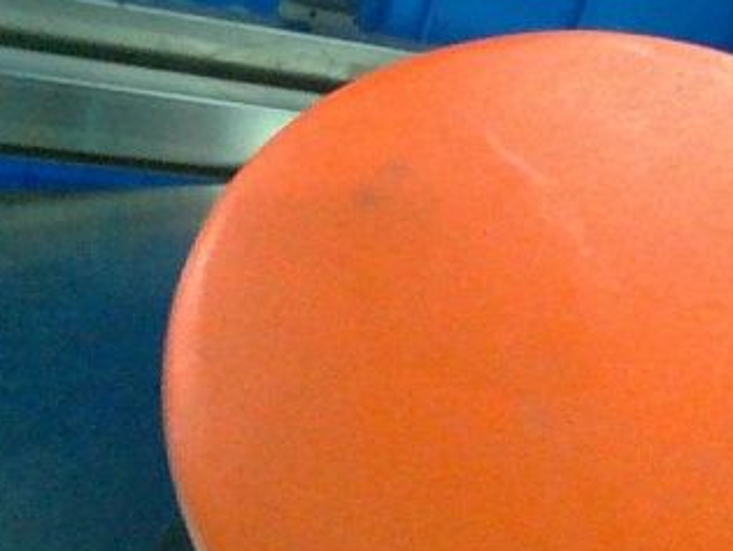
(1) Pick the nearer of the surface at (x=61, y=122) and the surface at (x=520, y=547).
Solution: The surface at (x=520, y=547).
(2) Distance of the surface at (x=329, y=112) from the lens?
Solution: About 82 mm.
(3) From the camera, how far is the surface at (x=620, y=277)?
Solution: About 71 mm.
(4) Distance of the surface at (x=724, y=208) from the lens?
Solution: About 74 mm.
